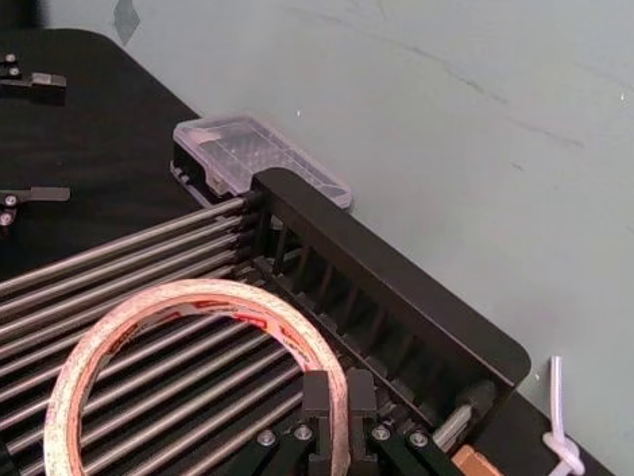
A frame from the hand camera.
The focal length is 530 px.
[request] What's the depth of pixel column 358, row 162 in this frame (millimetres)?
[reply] 451 mm
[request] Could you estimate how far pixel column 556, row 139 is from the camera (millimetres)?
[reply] 318 mm
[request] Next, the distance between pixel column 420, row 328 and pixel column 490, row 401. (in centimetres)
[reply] 5.2 cm
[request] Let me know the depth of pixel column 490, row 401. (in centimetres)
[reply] 27.0 cm
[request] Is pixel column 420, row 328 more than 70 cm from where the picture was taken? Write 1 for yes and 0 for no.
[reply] 0
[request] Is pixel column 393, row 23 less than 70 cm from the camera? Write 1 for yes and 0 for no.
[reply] 1
